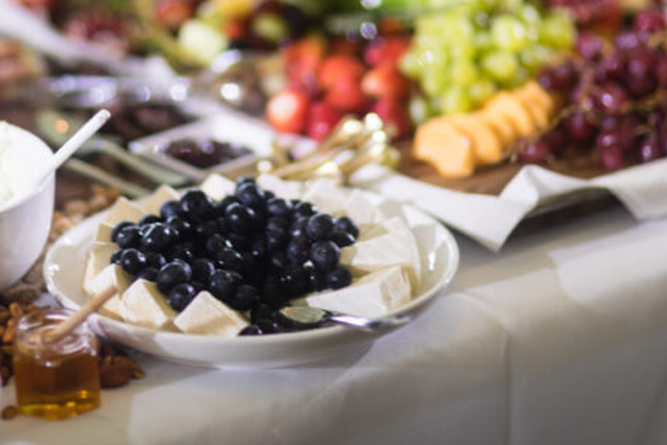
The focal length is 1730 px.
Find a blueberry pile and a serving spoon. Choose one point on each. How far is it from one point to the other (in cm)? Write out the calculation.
Blueberry pile: pixel (237, 250), depth ~ 116.6 cm
Serving spoon: pixel (337, 319), depth ~ 109.5 cm
Gap across the image ~ 7.4 cm
Depth gap = 116.6 - 109.5 = 7.1 cm
Distance = sqrt(gap across the image**2 + depth gap**2) = sqrt(7.4**2 + 7.1**2) = 10.3 cm
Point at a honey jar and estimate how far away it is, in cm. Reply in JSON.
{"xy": [55, 367], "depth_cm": 106.0}
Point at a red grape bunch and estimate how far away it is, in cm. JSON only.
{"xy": [648, 96], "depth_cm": 147.9}
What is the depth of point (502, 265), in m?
1.291
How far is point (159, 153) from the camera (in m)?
1.448
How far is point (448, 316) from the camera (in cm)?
120.5
